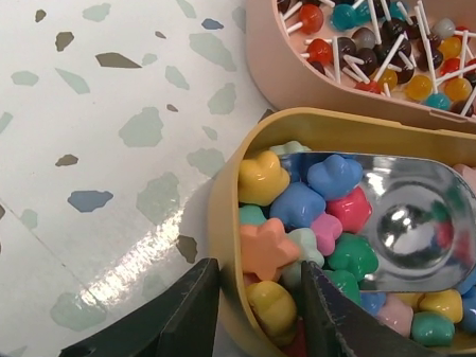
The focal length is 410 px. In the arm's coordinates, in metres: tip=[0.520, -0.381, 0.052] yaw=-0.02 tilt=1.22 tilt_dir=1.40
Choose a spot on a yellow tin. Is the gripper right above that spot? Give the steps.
Yellow tin: at (226, 207)
Where the gripper would land: (259, 268)
Error right in the picture ≈ -0.015 m
Error up in the picture ≈ 0.019 m
Picture right, in the arm's axes = (cos(yaw), sin(yaw)) = (cos(-0.02), sin(-0.02)) = (1.000, -0.020)
Picture up, in the arm's axes = (-sin(yaw), cos(yaw)) = (0.020, 1.000)
Move = error right × picture right + error up × picture up = -0.015 × (1.000, -0.020) + 0.019 × (0.020, 1.000) = (-0.015, 0.019) m
Goal = tip + move = (0.520, -0.381) + (-0.015, 0.019) = (0.505, -0.362) m
Distance to move = √((-0.015)² + 0.019²) = 0.024 m
Lined up (within 0.02 m)? 0.024 ≥ 0.02, so no
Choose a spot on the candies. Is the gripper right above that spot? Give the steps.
Candies: at (300, 202)
Where the gripper would land: (259, 268)
Error right in the picture ≈ 0.016 m
Error up in the picture ≈ 0.026 m
Picture right, in the arm's axes = (cos(yaw), sin(yaw)) = (cos(-0.02), sin(-0.02)) = (1.000, -0.020)
Picture up, in the arm's axes = (-sin(yaw), cos(yaw)) = (0.020, 1.000)
Move = error right × picture right + error up × picture up = 0.016 × (1.000, -0.020) + 0.026 × (0.020, 1.000) = (0.017, 0.026) m
Goal = tip + move = (0.520, -0.381) + (0.017, 0.026) = (0.537, -0.355) m
Distance to move = √(0.017² + 0.026²) = 0.031 m
Lined up (within 0.02 m)? 0.031 ≥ 0.02, so no
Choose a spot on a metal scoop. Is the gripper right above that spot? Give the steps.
Metal scoop: at (420, 230)
Where the gripper would land: (259, 268)
Error right in the picture ≈ 0.077 m
Error up in the picture ≈ 0.023 m
Picture right, in the arm's axes = (cos(yaw), sin(yaw)) = (cos(-0.02), sin(-0.02)) = (1.000, -0.020)
Picture up, in the arm's axes = (-sin(yaw), cos(yaw)) = (0.020, 1.000)
Move = error right × picture right + error up × picture up = 0.077 × (1.000, -0.020) + 0.023 × (0.020, 1.000) = (0.077, 0.021) m
Goal = tip + move = (0.520, -0.381) + (0.077, 0.021) = (0.597, -0.360) m
Distance to move = √(0.077² + 0.021²) = 0.080 m
Lined up (within 0.02 m)? 0.080 ≥ 0.02, so no
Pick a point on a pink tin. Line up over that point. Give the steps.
Pink tin: at (285, 71)
Where the gripper would land: (259, 268)
Error right in the picture ≈ 0.010 m
Error up in the picture ≈ 0.087 m
Picture right, in the arm's axes = (cos(yaw), sin(yaw)) = (cos(-0.02), sin(-0.02)) = (1.000, -0.020)
Picture up, in the arm's axes = (-sin(yaw), cos(yaw)) = (0.020, 1.000)
Move = error right × picture right + error up × picture up = 0.010 × (1.000, -0.020) + 0.087 × (0.020, 1.000) = (0.012, 0.087) m
Goal = tip + move = (0.520, -0.381) + (0.012, 0.087) = (0.532, -0.294) m
Distance to move = √(0.012² + 0.087²) = 0.088 m
Lined up already (within 0.02 m)? 0.088 ≥ 0.02, so no
